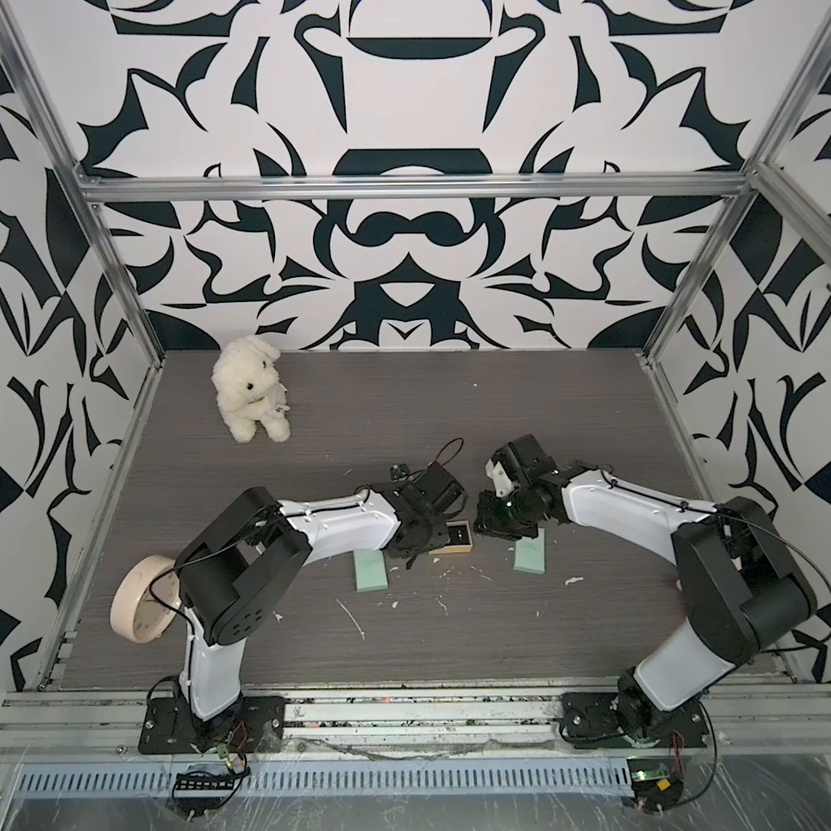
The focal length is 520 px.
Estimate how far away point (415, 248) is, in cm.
106.3
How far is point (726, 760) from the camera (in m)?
0.727
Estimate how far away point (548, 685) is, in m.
0.812
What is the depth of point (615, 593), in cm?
88.8
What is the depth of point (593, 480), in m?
0.652
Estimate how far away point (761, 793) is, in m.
0.707
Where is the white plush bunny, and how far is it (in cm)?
(249, 392), 94.5 cm
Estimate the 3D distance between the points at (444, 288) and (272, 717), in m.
0.854
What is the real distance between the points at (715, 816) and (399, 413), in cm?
79.3
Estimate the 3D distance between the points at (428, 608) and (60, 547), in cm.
64.9
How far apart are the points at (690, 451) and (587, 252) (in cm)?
47.6
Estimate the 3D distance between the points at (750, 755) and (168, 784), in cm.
80.7
